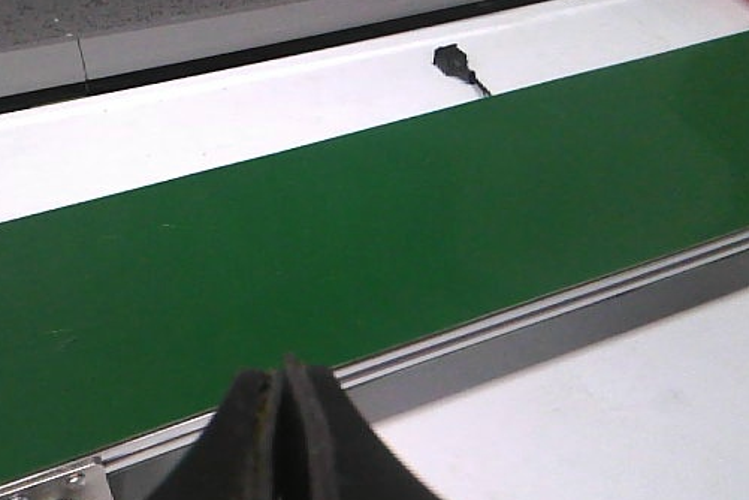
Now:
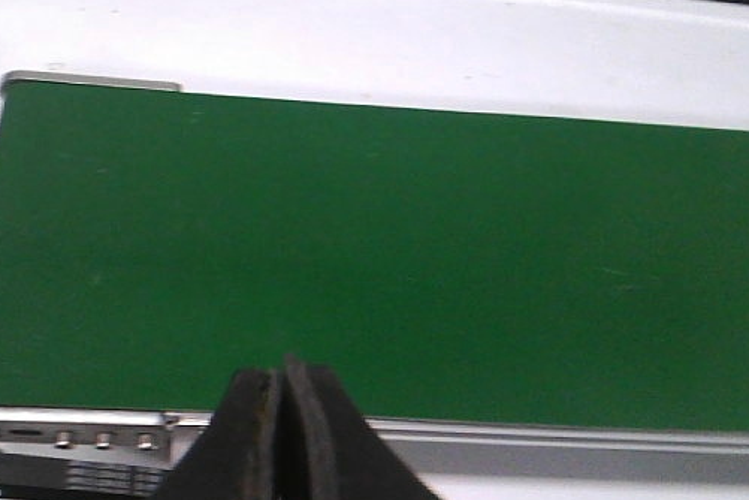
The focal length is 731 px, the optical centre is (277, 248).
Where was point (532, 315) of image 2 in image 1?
[268, 309]
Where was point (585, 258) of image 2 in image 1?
[300, 253]
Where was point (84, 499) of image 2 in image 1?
out of view
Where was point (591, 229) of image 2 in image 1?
[300, 231]
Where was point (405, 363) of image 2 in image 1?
[174, 381]
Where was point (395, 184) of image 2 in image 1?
[137, 250]
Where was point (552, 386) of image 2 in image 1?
[295, 357]
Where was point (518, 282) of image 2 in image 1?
[252, 289]
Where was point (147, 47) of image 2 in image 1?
out of view
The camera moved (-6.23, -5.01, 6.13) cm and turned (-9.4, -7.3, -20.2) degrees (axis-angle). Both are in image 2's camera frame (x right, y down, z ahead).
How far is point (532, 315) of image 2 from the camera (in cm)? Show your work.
Same point in image 1: (268, 309)
Lens distortion: small
With the camera's turn undone = (268, 309) rotated by (9.4, 7.3, 20.2) degrees = (360, 201)
Shift in x = 360 − 532 = -172 px
Pixels from centre = 360 − 277 = 83 px
Depth = (focal length × move right − pixels from centre × move ahead) ÷ shift = (731 × (-6.23) − 83 × 6.13) ÷ (-172) = (-4554.13 − 508.79) ÷ (-172) = -5062.92 ÷ (-172) = 29.4 cm
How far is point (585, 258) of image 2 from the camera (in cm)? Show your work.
Same point in image 1: (300, 253)
Lens distortion: small
With the camera's turn undone = (300, 253) rotated by (9.4, 7.3, 20.2) degrees = (411, 158)
Shift in x = 411 − 585 = -174 px
Pixels from centre = 411 − 277 = 134 px
Depth = (focal length × move right − pixels from centre × move ahead) ÷ shift = (731 × (-6.23) − 134 × 6.13) ÷ (-174) = (-4554.13 − 821.42) ÷ (-174) = -5375.55 ÷ (-174) = 30.9 cm
